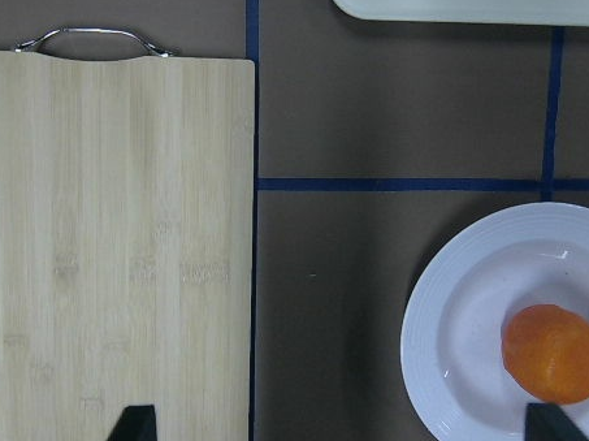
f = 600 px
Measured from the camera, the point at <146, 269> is 46.4 centimetres away.
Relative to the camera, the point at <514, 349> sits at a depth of 47.1 centimetres.
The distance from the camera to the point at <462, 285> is 48.2 centimetres.
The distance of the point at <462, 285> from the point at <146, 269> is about 24.8 centimetres.
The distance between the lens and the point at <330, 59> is 46.4 centimetres.
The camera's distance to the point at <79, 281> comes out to 46.2 centimetres.
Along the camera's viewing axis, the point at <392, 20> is 45.4 centimetres out.
